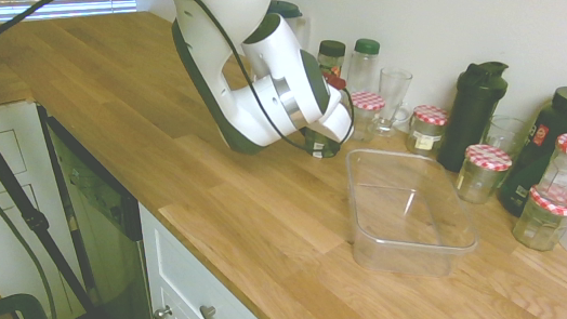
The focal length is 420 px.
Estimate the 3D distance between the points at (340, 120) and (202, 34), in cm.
32.9
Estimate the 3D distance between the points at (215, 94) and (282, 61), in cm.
11.5
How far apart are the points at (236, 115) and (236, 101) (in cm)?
2.1
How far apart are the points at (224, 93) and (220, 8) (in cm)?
19.4
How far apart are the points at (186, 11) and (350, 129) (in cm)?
40.2
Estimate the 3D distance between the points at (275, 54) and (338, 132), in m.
0.20
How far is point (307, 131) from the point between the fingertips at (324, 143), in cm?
4.4
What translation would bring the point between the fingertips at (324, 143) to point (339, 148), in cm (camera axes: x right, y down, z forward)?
2.8, 1.7, -3.9
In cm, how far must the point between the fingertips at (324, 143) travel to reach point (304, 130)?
5.2
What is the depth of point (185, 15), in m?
0.45
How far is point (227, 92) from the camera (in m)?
0.65
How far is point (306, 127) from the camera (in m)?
0.92
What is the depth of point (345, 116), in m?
0.75
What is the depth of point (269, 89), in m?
0.62
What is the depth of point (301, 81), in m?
0.65
